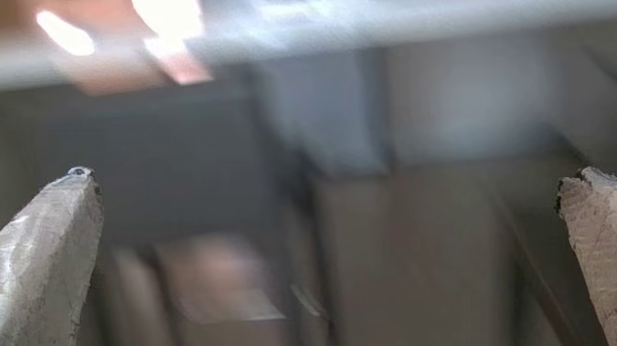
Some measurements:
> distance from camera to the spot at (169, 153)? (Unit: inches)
Around 30.9 inches.
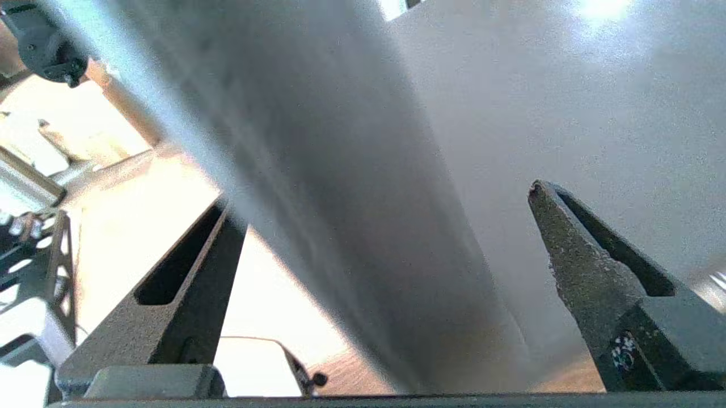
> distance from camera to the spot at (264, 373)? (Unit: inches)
Around 21.5 inches.
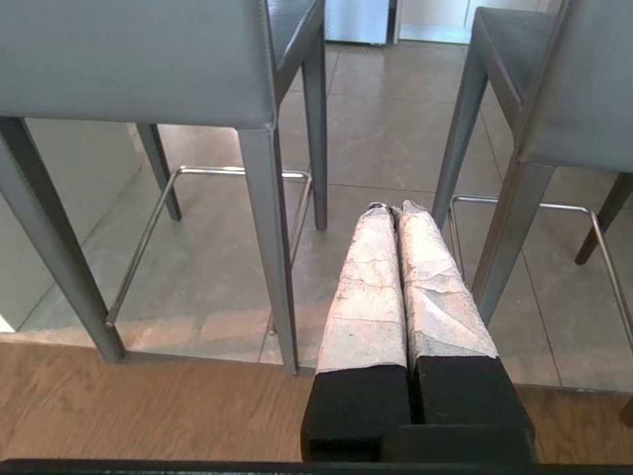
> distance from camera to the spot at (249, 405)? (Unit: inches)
Around 30.8 inches.
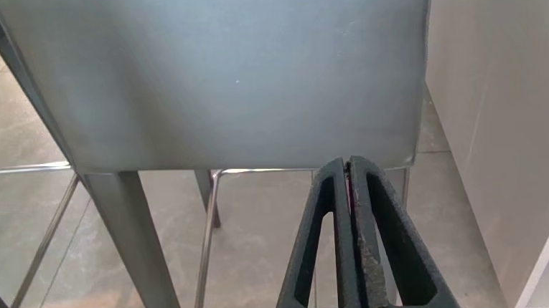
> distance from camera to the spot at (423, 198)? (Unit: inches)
Around 43.9 inches.
